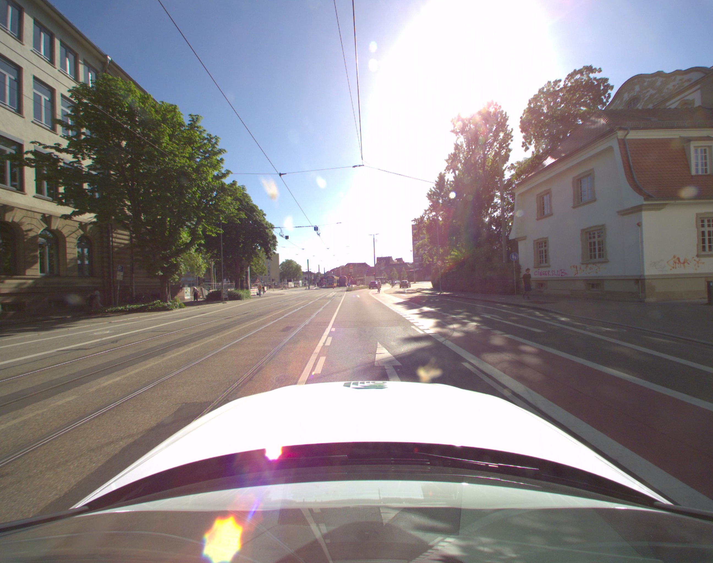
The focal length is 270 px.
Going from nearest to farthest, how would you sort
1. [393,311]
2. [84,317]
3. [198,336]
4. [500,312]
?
[198,336] → [500,312] → [393,311] → [84,317]

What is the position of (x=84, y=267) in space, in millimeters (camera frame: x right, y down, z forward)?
(-20080, -916, 19302)

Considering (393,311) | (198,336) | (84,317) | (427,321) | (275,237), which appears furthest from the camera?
(275,237)

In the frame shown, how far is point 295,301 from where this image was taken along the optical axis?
2431 cm

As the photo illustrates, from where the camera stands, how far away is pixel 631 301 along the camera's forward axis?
485 inches

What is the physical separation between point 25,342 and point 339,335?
1028 cm

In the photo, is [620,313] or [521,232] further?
[521,232]

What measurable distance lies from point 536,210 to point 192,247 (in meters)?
24.9

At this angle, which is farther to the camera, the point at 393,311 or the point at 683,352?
the point at 393,311

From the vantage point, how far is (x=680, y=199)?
1133 cm

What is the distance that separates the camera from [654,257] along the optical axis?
11.9 m

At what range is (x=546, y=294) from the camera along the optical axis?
17.7 metres

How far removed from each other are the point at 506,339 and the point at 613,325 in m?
4.41

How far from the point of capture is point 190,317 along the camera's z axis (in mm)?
13948

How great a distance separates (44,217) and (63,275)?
3698mm

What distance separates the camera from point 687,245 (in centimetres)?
1194

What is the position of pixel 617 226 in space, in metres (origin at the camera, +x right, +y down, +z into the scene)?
(12.50, -2.58, 13.00)

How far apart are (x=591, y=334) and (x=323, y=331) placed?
7431mm

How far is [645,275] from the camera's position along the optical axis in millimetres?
11855

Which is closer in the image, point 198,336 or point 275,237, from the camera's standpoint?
point 198,336

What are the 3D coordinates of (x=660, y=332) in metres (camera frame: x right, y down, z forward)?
(7.91, 1.38, 7.07)

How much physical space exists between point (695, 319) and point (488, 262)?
55.2 feet

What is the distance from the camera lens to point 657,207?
11777mm
